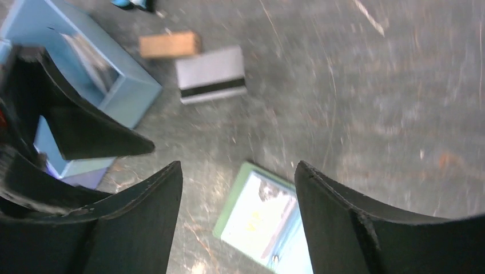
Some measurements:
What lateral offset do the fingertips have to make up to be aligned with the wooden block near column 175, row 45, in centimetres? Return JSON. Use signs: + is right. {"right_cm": -8}
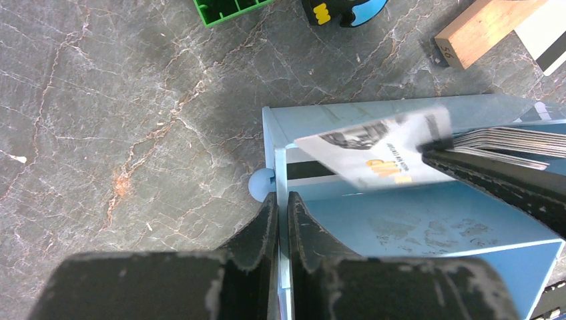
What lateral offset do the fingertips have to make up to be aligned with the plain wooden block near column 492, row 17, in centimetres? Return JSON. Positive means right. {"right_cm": 12}
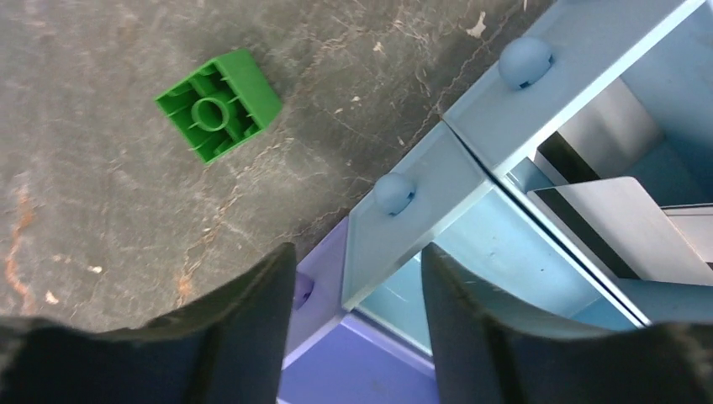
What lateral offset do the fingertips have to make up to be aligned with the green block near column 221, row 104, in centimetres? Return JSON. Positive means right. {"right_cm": -5}
